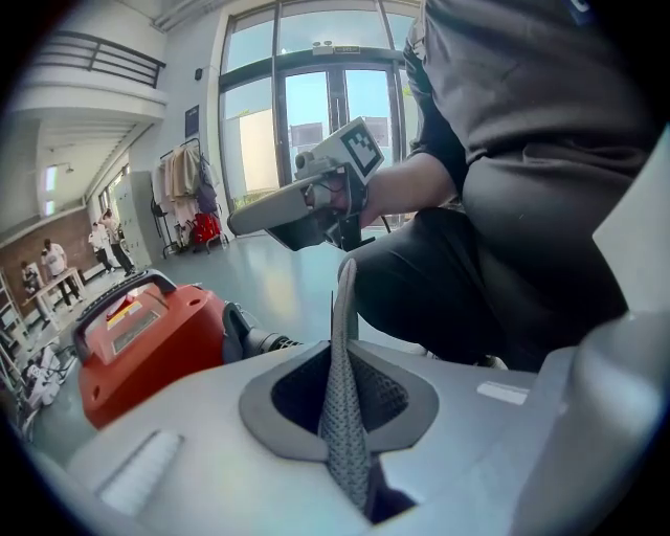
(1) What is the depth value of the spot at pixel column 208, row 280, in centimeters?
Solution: about 107.6 centimeters
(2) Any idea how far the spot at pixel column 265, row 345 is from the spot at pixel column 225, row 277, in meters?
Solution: about 1.253 meters
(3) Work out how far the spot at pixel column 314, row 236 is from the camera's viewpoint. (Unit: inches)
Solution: about 8.5 inches
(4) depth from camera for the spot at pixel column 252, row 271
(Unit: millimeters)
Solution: about 1179 millimeters
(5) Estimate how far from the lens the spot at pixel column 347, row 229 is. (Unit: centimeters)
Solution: about 20.9 centimeters
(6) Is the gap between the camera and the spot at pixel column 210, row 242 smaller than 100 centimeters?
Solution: no
